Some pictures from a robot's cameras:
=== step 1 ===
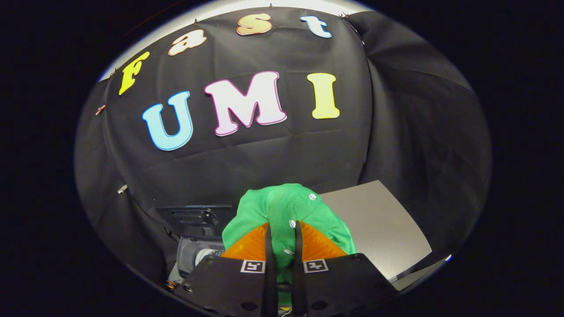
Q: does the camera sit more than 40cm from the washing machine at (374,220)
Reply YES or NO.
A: NO
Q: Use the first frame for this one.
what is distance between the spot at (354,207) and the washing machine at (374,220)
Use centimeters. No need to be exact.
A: 6cm
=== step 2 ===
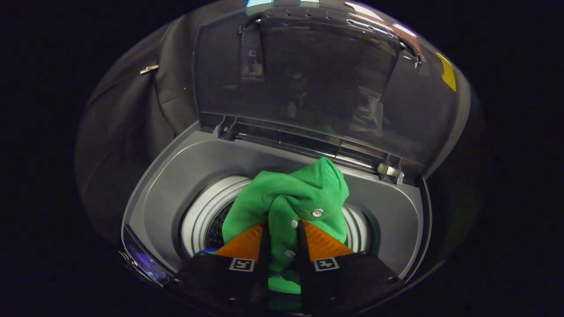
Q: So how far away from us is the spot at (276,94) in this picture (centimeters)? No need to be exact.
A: 16cm
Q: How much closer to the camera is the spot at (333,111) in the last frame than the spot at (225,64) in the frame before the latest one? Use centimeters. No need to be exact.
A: 32cm
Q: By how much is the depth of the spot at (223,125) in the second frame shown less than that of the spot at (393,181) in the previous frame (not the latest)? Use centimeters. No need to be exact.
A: 58cm
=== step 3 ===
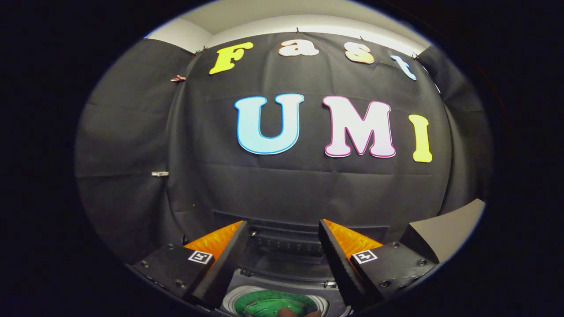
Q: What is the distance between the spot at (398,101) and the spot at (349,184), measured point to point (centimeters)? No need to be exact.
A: 60cm
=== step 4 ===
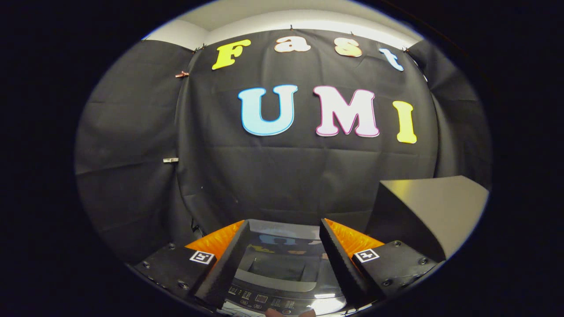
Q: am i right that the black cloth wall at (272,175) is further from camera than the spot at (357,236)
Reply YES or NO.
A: YES
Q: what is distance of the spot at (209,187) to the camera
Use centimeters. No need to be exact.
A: 83cm
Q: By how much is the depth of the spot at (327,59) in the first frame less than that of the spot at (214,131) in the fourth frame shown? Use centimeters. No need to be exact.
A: 21cm
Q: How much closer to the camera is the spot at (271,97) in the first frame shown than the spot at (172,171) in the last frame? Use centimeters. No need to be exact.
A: 14cm
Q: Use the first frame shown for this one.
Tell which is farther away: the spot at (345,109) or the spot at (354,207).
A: the spot at (345,109)
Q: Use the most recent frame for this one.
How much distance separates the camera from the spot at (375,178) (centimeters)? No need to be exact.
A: 70cm
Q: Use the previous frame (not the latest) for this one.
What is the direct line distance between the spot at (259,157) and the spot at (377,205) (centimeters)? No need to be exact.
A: 61cm
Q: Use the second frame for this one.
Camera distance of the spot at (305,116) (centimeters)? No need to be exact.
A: 18cm
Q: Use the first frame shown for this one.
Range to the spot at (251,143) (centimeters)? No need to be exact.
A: 71cm
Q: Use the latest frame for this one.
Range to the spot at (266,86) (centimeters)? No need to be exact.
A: 70cm
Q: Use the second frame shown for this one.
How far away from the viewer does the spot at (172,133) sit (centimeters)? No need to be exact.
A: 66cm
